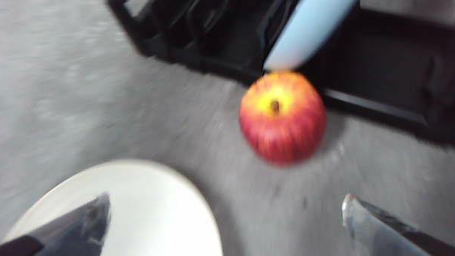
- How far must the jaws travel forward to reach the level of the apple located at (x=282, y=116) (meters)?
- 0.123 m
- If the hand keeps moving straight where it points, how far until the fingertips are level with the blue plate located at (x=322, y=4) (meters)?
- 0.089 m
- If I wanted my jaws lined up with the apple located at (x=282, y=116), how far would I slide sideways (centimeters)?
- right 3.9 cm
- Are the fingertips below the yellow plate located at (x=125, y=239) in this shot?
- no
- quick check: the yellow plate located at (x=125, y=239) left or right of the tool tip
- left
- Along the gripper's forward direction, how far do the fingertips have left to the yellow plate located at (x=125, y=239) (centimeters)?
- 13.1 cm
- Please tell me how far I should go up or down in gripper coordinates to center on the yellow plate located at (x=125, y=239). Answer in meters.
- down 0.117 m
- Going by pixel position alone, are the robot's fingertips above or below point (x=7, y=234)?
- above
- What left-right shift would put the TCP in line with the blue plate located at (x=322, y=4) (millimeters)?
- right 52 mm
